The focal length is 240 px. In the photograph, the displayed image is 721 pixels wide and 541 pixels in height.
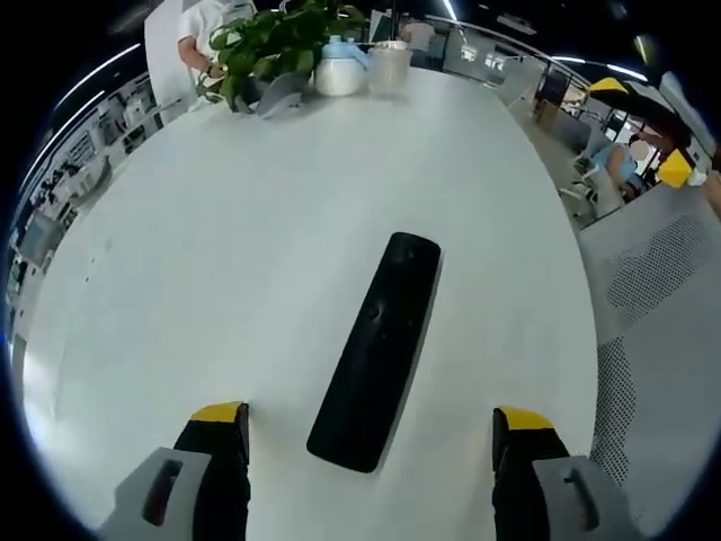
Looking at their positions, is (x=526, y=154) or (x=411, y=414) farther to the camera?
(x=526, y=154)

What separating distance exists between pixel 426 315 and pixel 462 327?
26 millimetres

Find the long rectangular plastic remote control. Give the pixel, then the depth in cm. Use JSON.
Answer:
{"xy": [377, 349], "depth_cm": 12.7}

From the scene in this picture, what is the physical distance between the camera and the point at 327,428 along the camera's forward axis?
105 mm

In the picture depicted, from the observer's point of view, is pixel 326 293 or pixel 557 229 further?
pixel 557 229

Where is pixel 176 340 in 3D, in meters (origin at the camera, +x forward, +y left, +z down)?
(0.130, 0.146, 0.037)

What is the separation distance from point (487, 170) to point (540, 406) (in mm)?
269

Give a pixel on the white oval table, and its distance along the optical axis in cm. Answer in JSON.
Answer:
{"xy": [225, 248], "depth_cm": 17.2}

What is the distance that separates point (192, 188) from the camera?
218mm

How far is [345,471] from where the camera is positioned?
10.3 centimetres

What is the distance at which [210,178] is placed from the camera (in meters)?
0.226

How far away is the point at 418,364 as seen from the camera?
0.136 metres

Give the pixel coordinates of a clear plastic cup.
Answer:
(389, 64)

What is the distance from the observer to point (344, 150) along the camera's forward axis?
9.83 inches

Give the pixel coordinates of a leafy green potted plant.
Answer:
(270, 45)

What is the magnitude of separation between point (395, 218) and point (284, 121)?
30.7cm

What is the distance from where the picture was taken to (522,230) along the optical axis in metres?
0.200

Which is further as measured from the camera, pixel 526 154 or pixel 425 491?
pixel 526 154

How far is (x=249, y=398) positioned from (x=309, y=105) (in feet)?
1.626

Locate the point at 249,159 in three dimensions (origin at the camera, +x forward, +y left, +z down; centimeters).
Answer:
(24.4, 15.8, -16.9)

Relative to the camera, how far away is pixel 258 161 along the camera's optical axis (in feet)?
0.783
